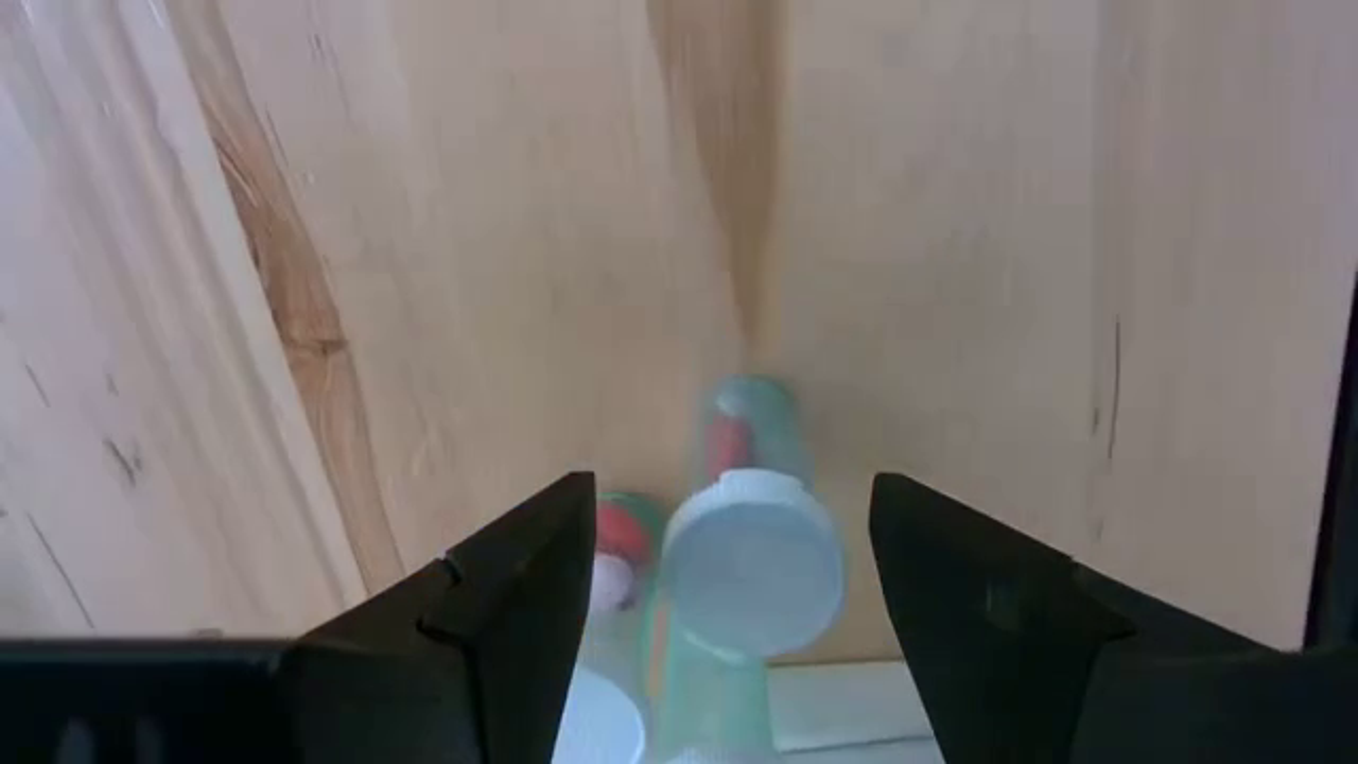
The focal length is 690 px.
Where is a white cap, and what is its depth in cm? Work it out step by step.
Location: (752, 554)
Endpoints: (752, 470), (752, 654)
Size in pixels = 654 − 470 = 184 px
Physical size ≈ 3.0 cm
Depth = focal length × physical size ÷ size in pixels = 690 × 3.0 ÷ 184 = 11.2 cm
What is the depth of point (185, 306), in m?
0.16
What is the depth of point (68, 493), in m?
0.18
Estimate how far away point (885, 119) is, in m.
0.14
